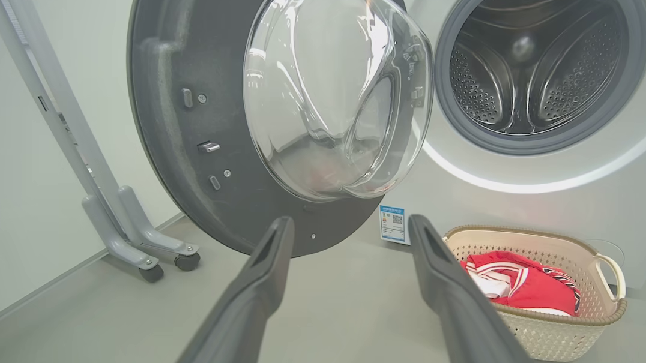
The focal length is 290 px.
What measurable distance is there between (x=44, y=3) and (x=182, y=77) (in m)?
0.660

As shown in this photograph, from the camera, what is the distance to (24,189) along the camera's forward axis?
0.702m

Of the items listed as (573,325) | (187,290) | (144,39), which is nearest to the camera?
(144,39)

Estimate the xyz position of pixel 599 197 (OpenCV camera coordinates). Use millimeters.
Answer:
(529, 29, 508)

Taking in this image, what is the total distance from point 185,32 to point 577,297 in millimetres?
678

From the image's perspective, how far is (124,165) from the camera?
2.692 ft

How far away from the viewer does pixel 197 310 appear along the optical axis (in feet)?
1.953

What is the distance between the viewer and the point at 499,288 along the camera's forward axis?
519mm

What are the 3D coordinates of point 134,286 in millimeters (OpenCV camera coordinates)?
(-408, 228, 652)

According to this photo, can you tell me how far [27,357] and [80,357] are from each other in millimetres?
95

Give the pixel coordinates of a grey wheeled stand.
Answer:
(136, 245)

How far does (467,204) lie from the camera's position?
65.0 cm

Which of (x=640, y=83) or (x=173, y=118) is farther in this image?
(x=640, y=83)

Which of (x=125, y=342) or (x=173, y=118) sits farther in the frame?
(x=125, y=342)

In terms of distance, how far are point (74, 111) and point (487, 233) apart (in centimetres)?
98.7

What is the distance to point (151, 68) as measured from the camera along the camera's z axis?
255mm

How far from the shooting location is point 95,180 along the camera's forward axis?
786mm

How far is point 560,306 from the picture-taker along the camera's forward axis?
0.454 metres
